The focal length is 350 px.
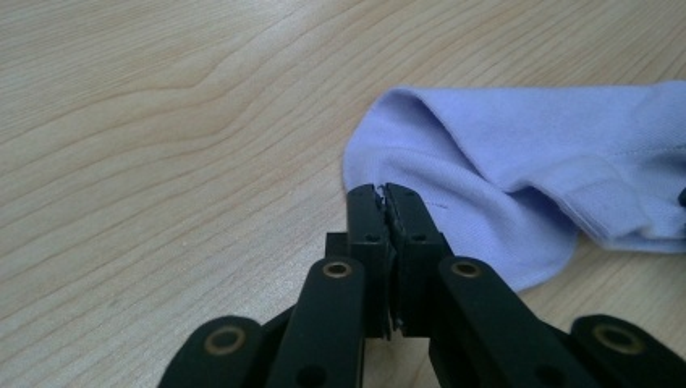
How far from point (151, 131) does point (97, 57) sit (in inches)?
1.75

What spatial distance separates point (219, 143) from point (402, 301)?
0.282 feet

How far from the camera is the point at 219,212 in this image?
0.113 metres

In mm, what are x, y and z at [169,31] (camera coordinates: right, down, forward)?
(-73, -68, 146)

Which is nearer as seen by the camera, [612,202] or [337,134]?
[612,202]

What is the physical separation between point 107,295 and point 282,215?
0.179 feet

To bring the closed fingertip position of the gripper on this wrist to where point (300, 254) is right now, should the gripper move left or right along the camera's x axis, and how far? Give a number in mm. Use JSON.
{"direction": "left", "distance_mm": 23}

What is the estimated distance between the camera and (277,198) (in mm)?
117

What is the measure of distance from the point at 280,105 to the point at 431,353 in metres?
0.099

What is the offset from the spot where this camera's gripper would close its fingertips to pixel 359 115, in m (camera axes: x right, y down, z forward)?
(-0.003, -0.037, 0.021)

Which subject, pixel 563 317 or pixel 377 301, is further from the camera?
pixel 563 317

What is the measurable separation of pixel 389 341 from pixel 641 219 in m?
0.074

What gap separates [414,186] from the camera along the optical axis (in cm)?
10.2

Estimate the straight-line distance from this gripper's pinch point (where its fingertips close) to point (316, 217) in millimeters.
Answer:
18

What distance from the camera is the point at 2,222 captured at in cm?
10.7

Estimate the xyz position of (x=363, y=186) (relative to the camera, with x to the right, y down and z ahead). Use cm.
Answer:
(0.5, -0.2, 9.7)

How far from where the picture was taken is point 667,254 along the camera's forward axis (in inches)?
4.62

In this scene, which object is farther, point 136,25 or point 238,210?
point 136,25

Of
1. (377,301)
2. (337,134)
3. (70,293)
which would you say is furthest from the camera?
(337,134)

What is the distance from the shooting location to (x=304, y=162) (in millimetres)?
123

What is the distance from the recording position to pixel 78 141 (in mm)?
120

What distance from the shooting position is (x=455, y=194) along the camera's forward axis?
101mm

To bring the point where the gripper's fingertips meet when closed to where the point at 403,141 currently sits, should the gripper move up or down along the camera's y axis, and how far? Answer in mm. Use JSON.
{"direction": "up", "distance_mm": 24}

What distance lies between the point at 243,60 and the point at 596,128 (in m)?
0.134

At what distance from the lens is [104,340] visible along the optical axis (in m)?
0.095

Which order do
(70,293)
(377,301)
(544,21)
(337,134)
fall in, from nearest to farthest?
(377,301), (70,293), (337,134), (544,21)

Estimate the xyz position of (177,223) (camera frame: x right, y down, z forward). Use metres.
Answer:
(-0.052, 0.009, 0.110)
